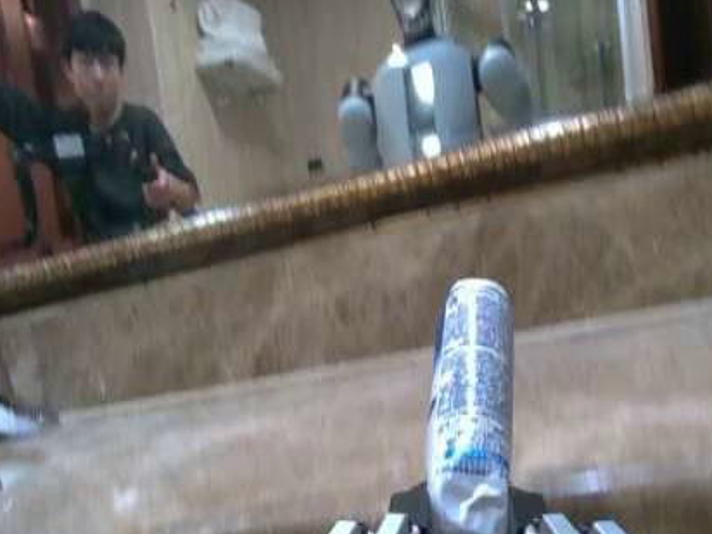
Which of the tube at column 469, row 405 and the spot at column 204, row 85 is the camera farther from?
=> the spot at column 204, row 85
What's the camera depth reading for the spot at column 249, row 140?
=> 3.132 m
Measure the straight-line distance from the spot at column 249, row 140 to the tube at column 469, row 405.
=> 3.022 m
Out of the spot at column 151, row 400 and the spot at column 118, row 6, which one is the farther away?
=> the spot at column 118, row 6
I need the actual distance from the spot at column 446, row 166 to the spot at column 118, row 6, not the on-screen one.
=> 2.290 m
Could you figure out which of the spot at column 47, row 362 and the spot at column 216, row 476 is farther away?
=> the spot at column 47, row 362
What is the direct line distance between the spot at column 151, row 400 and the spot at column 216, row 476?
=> 0.434 m
